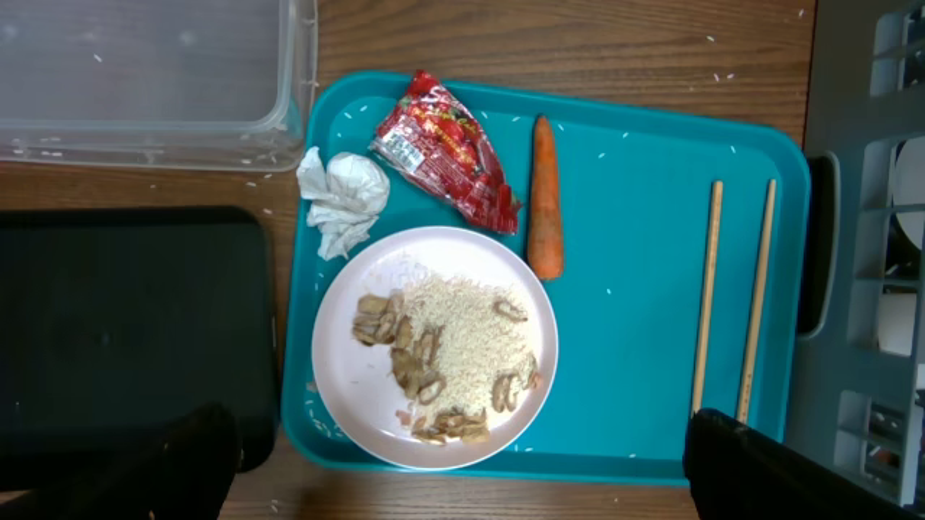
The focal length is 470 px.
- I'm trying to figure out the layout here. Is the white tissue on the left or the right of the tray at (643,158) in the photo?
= left
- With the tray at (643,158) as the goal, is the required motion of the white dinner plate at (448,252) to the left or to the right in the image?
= right
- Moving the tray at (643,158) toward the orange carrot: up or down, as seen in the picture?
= down
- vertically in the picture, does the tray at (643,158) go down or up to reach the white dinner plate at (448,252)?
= down
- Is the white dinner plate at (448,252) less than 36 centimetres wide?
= yep
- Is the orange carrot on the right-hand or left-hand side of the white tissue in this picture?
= right
